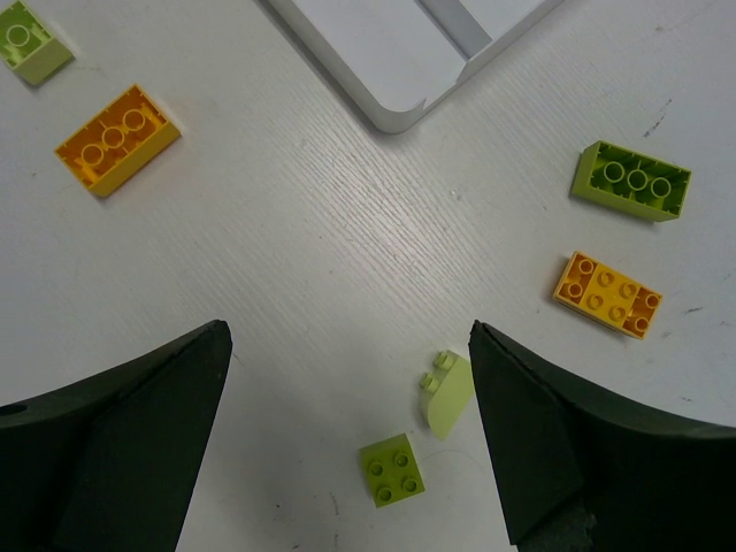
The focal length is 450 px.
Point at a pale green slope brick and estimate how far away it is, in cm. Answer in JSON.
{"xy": [446, 391], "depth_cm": 26.1}
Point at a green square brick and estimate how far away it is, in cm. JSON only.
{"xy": [391, 469], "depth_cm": 26.9}
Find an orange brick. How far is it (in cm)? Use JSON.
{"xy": [607, 294], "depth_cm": 28.0}
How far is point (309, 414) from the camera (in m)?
0.29
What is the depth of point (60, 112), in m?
0.29
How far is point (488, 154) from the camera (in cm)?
29.8
